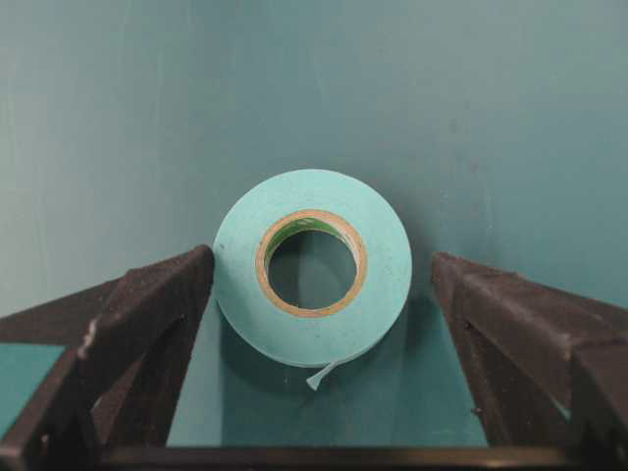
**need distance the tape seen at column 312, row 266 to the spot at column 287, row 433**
roughly 4.6 cm

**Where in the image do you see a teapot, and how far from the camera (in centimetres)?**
teapot not found

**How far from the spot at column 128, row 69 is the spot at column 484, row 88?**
roughly 11.1 cm

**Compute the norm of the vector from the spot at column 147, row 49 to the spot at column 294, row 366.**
roughly 11.0 cm

